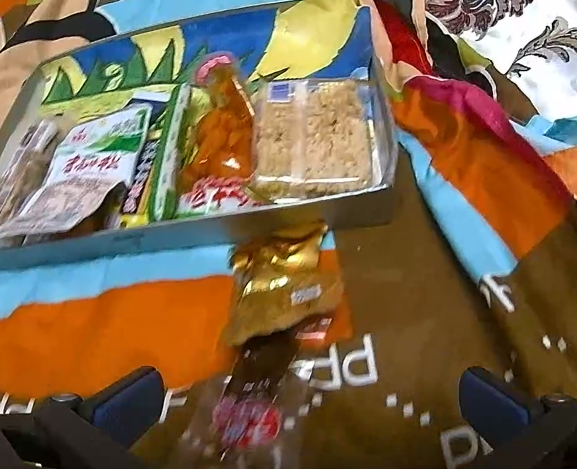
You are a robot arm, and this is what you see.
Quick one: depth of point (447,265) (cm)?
23.8 centimeters.
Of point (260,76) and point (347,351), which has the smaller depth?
Point (347,351) sits closer.
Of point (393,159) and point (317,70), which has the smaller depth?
Point (393,159), I think.
